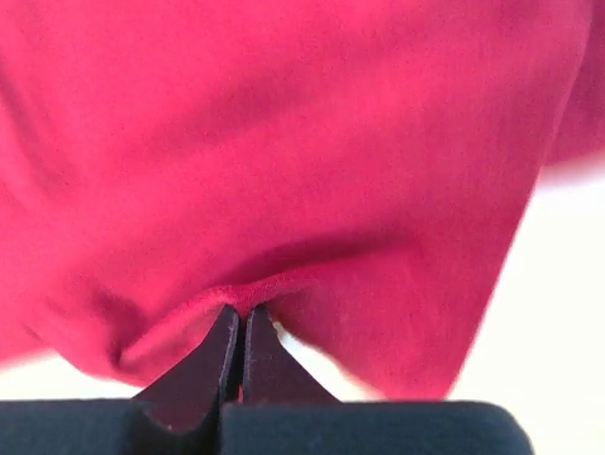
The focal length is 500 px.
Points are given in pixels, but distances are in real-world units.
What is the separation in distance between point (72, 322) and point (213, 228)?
74mm

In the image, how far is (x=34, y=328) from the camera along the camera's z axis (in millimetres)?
210

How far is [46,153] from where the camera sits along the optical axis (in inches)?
7.46

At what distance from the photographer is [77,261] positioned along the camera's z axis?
0.199 metres

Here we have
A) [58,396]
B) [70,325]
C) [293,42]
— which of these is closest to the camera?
[293,42]

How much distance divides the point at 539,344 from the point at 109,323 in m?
0.178

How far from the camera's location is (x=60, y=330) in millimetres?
203

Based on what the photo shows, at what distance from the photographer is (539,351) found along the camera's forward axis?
20.7 centimetres

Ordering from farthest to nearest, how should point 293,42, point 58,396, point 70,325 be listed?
point 58,396
point 70,325
point 293,42

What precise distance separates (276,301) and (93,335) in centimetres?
8.3

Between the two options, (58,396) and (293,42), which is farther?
(58,396)

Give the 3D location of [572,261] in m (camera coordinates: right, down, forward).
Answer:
(0.103, 0.013, 0.197)

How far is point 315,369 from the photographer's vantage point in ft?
0.700

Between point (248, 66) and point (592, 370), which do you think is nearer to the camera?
point (248, 66)

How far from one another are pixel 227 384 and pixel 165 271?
12.3 centimetres

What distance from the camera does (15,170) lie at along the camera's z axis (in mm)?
190

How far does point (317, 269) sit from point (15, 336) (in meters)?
0.143

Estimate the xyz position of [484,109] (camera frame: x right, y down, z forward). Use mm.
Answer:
(62, -40, 178)

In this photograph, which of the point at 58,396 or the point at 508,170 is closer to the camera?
the point at 508,170

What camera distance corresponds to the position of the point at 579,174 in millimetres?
189

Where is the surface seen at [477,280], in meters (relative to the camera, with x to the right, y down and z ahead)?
(0.068, 0.021, 0.197)

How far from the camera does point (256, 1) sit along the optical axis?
174 mm

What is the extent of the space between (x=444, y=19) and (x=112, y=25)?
0.117 metres
